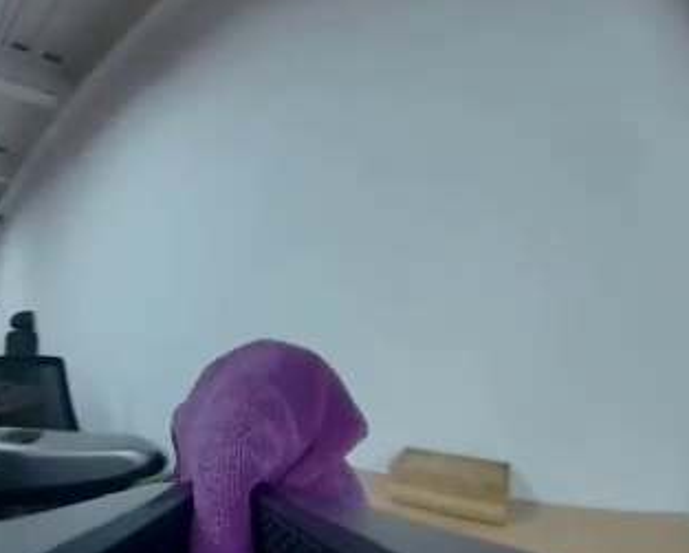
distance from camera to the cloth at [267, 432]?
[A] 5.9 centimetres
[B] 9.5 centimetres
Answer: B
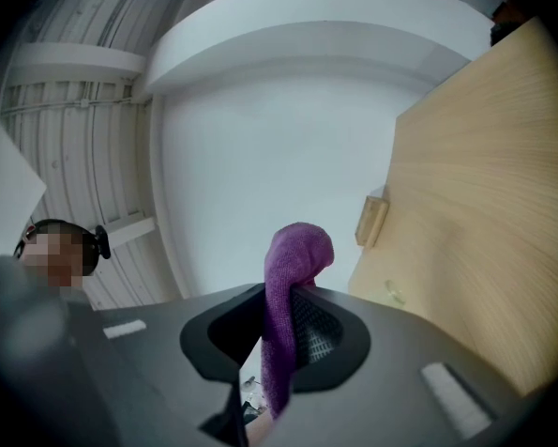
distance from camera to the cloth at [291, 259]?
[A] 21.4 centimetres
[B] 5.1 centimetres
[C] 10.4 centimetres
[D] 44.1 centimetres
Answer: C
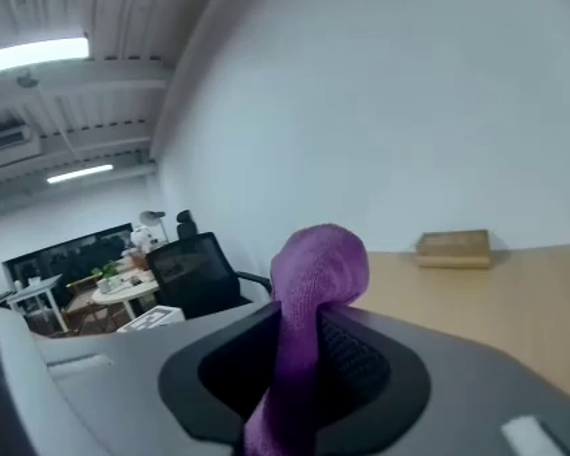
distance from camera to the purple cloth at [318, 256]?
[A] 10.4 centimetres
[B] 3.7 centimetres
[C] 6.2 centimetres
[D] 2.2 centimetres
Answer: A
